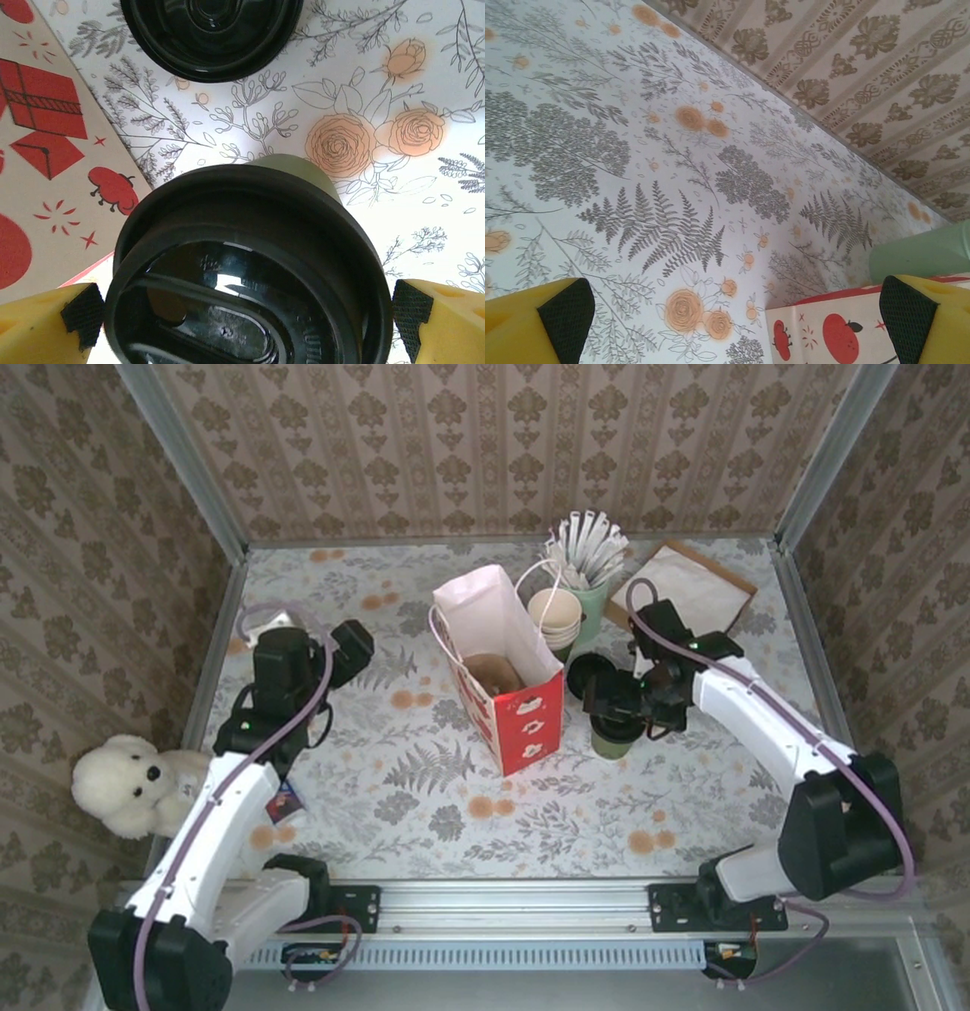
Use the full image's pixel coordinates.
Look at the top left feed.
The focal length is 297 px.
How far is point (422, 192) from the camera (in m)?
0.17
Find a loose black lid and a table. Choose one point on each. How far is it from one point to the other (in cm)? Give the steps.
Loose black lid: at (212, 30), depth ≈ 15.9 cm
Table: at (424, 151), depth ≈ 16.4 cm
Gap in the image plane ≈ 13.4 cm
Depth gap = 16.4 − 15.9 = 0.5 cm
Total distance = √(gap in the image plane² + depth gap²) = √(13.4² + 0.5²) = 13.4 cm
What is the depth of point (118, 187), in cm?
19.2
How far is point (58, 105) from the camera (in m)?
0.18
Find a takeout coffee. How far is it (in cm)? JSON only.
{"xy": [251, 264], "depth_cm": 8.3}
